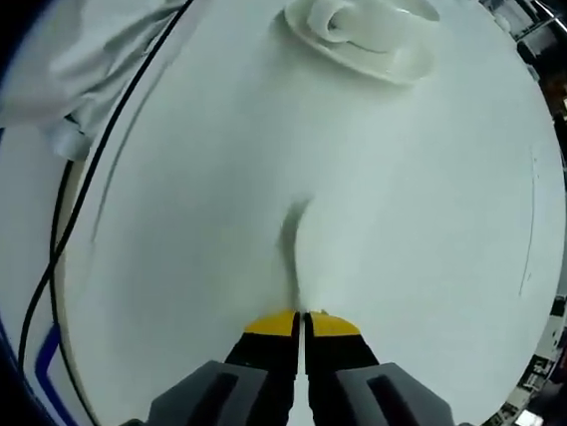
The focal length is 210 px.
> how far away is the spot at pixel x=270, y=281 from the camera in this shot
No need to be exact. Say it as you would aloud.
five inches
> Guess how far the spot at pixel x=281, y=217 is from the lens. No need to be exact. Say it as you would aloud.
five inches
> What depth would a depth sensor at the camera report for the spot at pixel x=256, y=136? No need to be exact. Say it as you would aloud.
five inches
